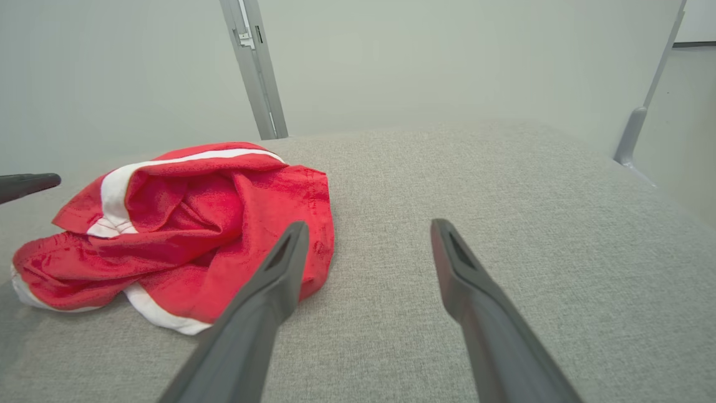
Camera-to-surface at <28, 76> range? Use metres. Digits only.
0.69
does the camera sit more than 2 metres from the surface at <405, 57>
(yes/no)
no
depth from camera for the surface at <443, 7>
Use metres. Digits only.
0.67
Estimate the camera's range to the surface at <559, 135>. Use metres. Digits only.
0.43
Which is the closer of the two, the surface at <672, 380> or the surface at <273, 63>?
surface at <672, 380>
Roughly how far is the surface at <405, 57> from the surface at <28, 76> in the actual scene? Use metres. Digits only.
0.89
